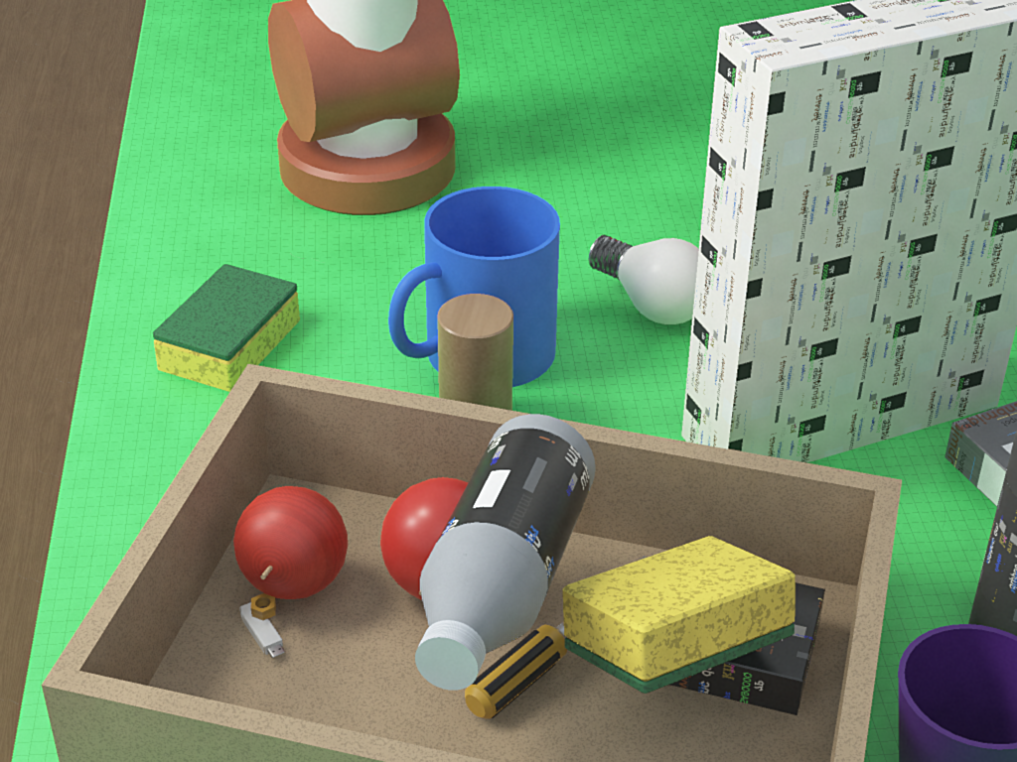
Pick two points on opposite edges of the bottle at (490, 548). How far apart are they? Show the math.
Real size ≈ 5.8 cm
Edges: (445, 526), (552, 579)
Apparent size = sqrt((552 - 445)^2 + (579 - 526)^2) = 119 px
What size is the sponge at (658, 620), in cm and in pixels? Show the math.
Real size ≈ 11.9 cm
Edges: (570, 651), (794, 574)
Apparent size = sqrt((794 - 570)^2 + (651 - 574)^2) = 237 px
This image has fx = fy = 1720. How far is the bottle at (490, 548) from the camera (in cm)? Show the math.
Depth = focal length * real size / apparent size = 1720 * 5.8 / 119 = 83.8 cm
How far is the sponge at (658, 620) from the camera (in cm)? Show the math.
Depth = focal length * real size / apparent size = 1720 * 11.9 / 237 = 86.4 cm
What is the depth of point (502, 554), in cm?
81.5
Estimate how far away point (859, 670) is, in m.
0.83
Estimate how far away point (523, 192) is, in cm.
111.6
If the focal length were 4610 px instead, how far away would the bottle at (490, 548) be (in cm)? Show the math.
Depth = focal length * real size / apparent size = 4610 * 5.8 / 119 = 224.7 cm
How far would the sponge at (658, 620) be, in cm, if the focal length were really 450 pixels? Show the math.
Depth = focal length * real size / apparent size = 450 * 11.9 / 237 = 22.6 cm
